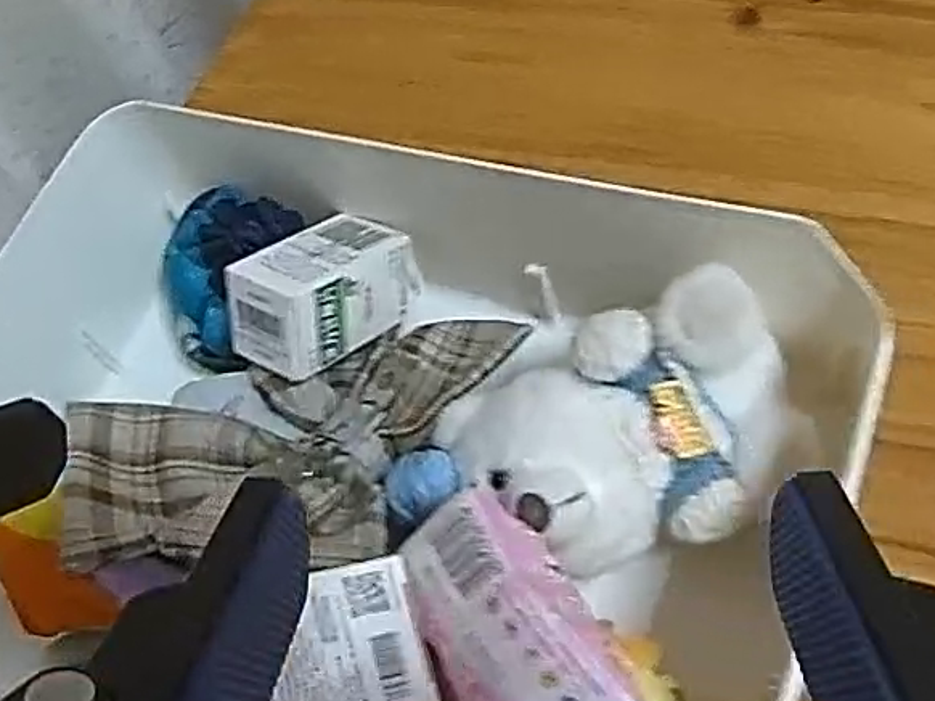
* **breadth of the white barcode box at pixel (x=326, y=291) (centimeters):** 4
* **the white barcode box at pixel (x=326, y=291) estimated length (centimeters):** 7
* **depth to the pink packet (centimeters):** 22
* **point-to-point distance the pink packet at pixel (x=530, y=668)–the white barcode box at pixel (x=326, y=291) (centimeters):** 15
